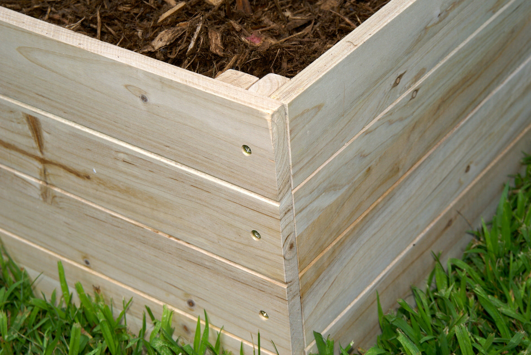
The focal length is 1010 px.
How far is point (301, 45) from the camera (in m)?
1.343
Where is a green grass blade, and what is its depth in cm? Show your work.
Position in the image: (64, 283)
Opposite edges: (59, 260), (67, 303)
Apparent size = √((67 − 59)² + (303 − 260)²) = 44 px
Real size ≈ 6.5 cm
Depth = focal length × real size ÷ apparent size = 1010 × 6.5 ÷ 44 = 149.2 cm
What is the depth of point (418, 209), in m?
1.469
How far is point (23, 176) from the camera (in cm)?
142.4
